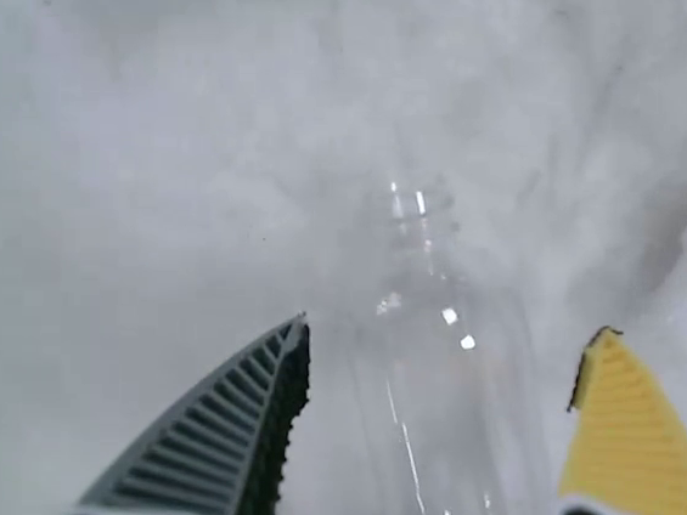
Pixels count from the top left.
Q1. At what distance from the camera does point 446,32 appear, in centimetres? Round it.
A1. Approximately 13 cm.

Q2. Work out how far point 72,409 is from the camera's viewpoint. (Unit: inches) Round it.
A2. Approximately 7 in.

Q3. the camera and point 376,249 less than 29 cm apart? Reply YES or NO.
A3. YES.

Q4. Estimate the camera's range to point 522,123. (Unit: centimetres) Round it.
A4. Approximately 14 cm.

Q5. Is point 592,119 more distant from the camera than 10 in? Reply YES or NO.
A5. NO.

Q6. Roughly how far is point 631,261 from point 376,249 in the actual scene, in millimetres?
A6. Approximately 66 mm.

